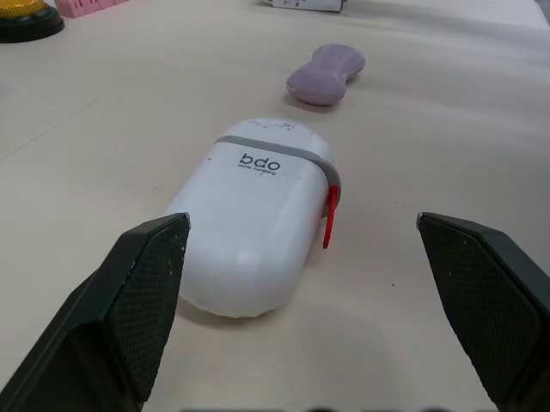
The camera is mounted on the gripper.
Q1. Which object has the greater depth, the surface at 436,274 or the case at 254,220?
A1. case at 254,220

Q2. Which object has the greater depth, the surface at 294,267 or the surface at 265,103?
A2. surface at 265,103

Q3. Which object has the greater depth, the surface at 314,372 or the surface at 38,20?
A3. surface at 38,20

